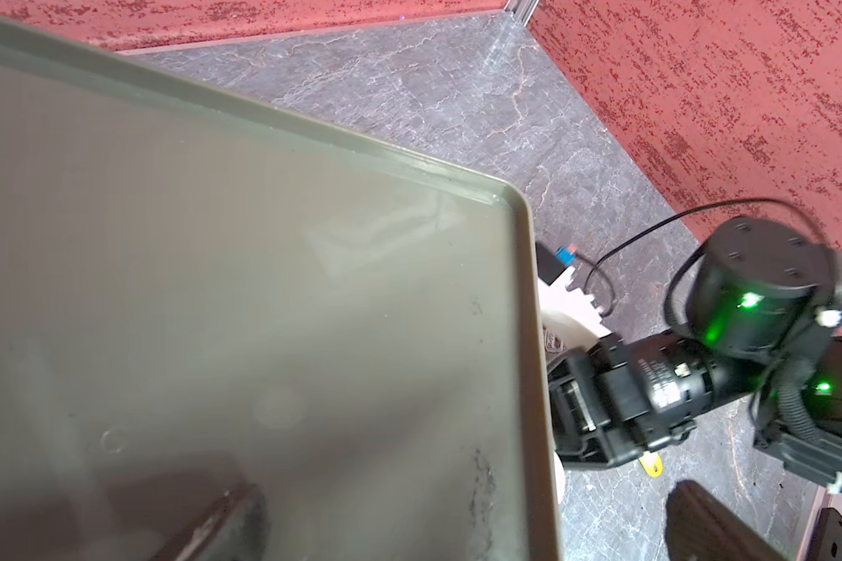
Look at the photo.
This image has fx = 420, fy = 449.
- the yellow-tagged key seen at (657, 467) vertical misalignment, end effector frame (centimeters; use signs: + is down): 25.1
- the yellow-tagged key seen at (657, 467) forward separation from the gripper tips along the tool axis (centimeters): 21.1
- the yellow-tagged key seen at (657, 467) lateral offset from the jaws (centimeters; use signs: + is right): 18.4
